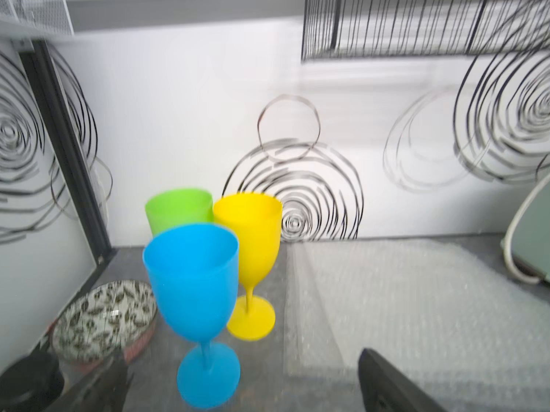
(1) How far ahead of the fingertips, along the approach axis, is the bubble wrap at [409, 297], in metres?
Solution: 0.222
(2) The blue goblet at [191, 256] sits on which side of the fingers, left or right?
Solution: left
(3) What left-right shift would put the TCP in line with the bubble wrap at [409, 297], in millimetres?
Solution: right 256
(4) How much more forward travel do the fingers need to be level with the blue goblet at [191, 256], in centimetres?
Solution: 15.1
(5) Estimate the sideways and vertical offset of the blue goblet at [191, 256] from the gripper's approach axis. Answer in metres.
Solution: left 0.053; down 0.062
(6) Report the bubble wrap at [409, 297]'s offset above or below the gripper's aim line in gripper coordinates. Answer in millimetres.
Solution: down 182
